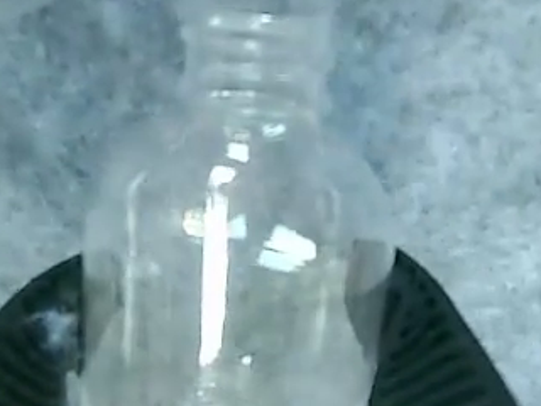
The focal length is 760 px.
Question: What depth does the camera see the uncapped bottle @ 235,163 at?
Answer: Approximately 10.9 cm

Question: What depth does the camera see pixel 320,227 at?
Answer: Approximately 11.3 cm

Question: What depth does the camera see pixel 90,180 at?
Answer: Approximately 12.1 cm

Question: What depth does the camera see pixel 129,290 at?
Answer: Approximately 11.5 cm

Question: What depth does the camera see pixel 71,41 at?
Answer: Approximately 11.0 cm

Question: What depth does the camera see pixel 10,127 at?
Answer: Approximately 11.8 cm

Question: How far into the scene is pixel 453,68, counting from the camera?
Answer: Approximately 11.0 cm

